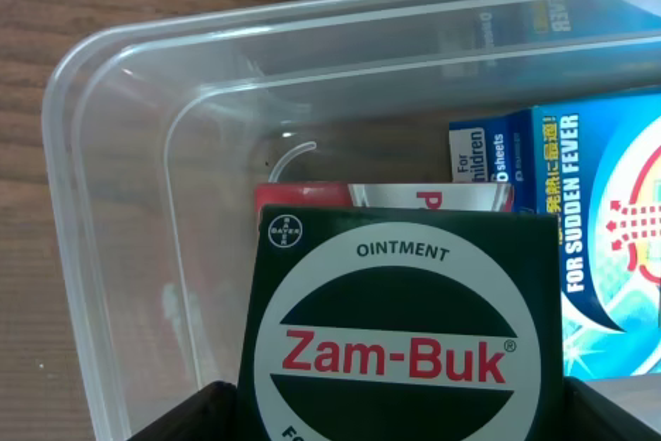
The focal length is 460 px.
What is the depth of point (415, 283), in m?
0.088
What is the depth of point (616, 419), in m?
0.073
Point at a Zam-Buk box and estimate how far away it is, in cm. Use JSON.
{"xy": [401, 376], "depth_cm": 8.3}
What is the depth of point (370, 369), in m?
0.084
